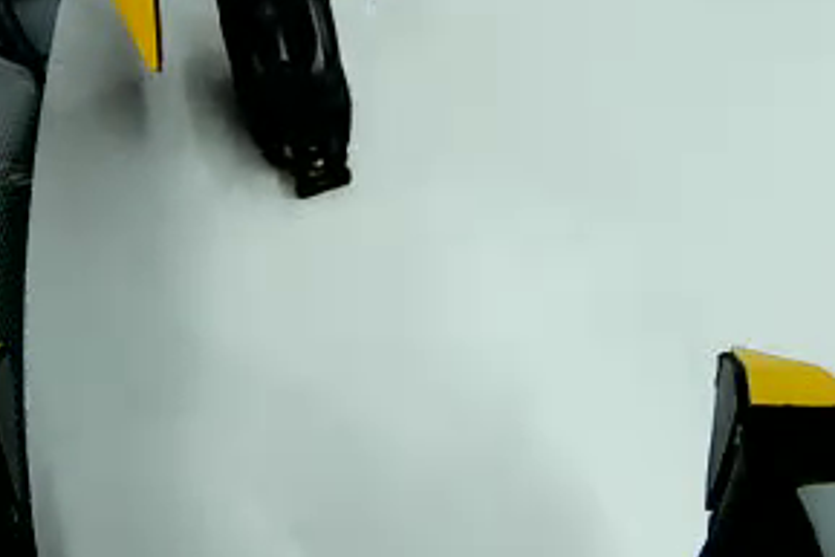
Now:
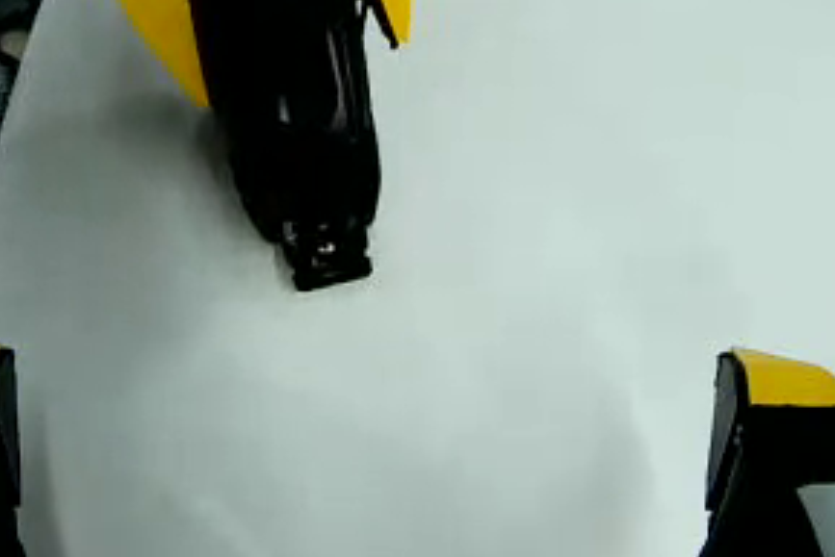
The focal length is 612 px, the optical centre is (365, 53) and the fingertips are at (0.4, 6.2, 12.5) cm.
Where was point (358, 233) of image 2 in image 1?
[339, 151]
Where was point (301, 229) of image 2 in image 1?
[297, 150]
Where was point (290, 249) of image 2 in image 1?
[290, 164]
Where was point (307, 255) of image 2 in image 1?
[304, 168]
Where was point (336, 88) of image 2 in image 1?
[316, 37]
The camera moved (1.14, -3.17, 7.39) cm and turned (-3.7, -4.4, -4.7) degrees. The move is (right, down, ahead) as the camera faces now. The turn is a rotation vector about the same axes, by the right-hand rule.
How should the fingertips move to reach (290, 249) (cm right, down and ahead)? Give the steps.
Same point in image 1: (290, 164)
Lens distortion: small
With the camera's turn undone = (290, 164) rotated by (3.7, 4.4, 4.7) degrees = (331, 119)
Disparity in y = 119 - 249 = -130 px
Pixels from centre = 119 - 53 = 66 px
Depth = (focal length * move down - pixels from centre * move ahead) / disparity = (612 * (-3.17) - 66 * 7.39) / (-130) = (-1940.04 - 487.74) / (-130) = -2427.78 / (-130) = 18.7 cm
Right of the camera ≈ -2.4 cm
Down from the camera ≈ 6.3 cm
From the fingertips = (right, down, depth) - fingertips = (-2.4, 6.3, 18.7) - (0.4, 6.2, 12.5) = (-2.8, 0.1, 6.2) cm
Between the fingers? no
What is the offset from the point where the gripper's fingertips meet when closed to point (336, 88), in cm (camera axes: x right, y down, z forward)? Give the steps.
Same point in image 1: (316, 37)
Lens distortion: small
With the camera's turn undone = (316, 37) rotated by (3.7, 4.4, 4.7) degrees = (366, -5)
Disparity in y = -5 - 88 = -93 px
Pixels from centre = -5 - 53 = -58 px
Depth = (focal length * move down - pixels from centre * move ahead) / disparity = (612 * (-3.17) - (-58) * 7.39) / (-93) = (-1940.04 - (-428.62)) / (-93) = -1511.42 / (-93) = 16.3 cm
Right of the camera = (x - centre x) * depth / focal length = (336 - 365) * 16.3 / 612 = -0.8 cm
Down from the camera = (y - centre y) * depth / focal length = (88 - 53) * 16.3 / 612 = 0.9 cm
From the fingertips = (right, down, depth) - fingertips = (-0.8, 0.9, 16.3) - (0.4, 6.2, 12.5) = (-1.2, -5.3, 3.8) cm
Between the fingers? no
